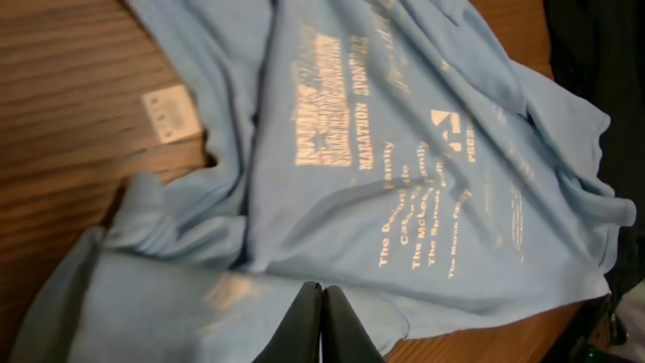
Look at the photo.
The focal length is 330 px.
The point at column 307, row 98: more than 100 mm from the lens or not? Yes
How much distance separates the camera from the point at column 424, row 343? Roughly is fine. About 283 mm
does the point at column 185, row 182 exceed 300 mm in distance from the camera No
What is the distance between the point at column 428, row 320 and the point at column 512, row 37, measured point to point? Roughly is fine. About 314 mm
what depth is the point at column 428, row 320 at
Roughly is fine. About 267 mm
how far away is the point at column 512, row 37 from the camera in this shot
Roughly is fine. About 360 mm
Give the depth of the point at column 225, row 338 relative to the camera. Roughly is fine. About 152 mm
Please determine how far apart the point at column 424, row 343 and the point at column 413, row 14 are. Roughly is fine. About 279 mm
